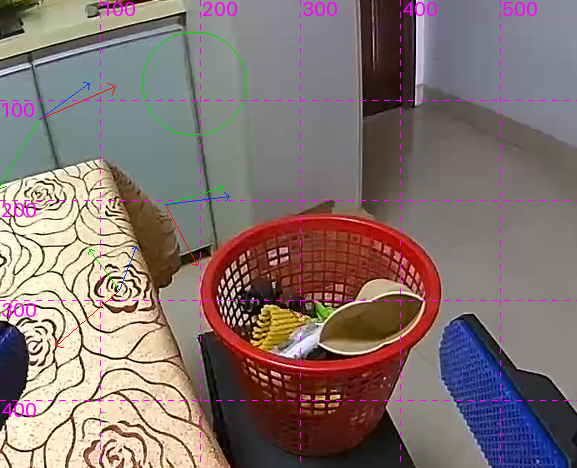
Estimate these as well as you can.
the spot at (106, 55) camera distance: 42.8 inches
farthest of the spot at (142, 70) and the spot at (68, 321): the spot at (142, 70)
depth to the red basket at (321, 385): 15.1 inches
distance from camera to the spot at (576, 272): 54.4 inches
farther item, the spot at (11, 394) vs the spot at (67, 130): the spot at (67, 130)
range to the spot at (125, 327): 15.4 inches
